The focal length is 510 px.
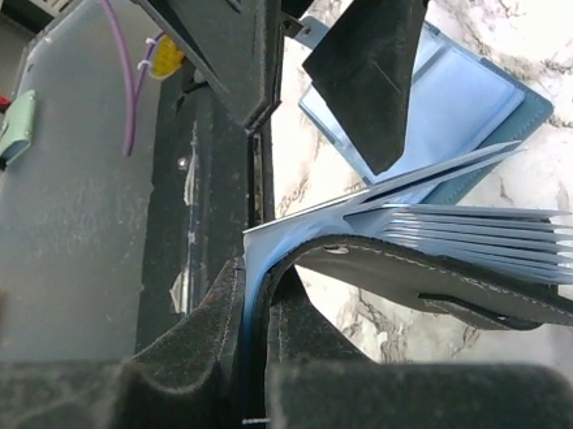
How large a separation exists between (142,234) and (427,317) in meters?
0.29

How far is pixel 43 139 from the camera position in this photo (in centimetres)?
74.1

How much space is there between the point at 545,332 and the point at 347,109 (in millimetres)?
138

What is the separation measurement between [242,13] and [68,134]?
1.980ft

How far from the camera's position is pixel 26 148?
0.77 m

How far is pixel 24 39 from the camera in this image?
101.73 inches

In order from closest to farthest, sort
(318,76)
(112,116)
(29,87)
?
(318,76) → (112,116) → (29,87)

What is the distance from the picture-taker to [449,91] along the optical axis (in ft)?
1.00

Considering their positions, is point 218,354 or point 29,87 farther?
point 29,87

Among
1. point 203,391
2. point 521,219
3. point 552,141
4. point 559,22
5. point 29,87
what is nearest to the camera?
point 203,391

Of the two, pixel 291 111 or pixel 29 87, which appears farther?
pixel 29 87

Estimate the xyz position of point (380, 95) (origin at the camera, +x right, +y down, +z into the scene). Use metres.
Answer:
(0.040, -0.051, 0.218)

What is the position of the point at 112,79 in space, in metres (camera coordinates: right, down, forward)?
(-0.226, -0.175, 0.658)

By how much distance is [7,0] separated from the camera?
8.241 feet

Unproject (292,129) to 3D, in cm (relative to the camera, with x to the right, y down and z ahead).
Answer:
(0.5, -6.7, 40.2)

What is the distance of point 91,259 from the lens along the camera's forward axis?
52.5 centimetres

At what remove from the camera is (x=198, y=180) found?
0.45 meters

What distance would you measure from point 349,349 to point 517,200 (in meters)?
0.21

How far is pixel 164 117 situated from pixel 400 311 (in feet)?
1.15

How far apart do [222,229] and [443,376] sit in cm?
38.3

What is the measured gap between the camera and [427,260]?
0.12 meters

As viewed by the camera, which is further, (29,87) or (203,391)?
(29,87)

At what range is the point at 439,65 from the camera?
1.041ft
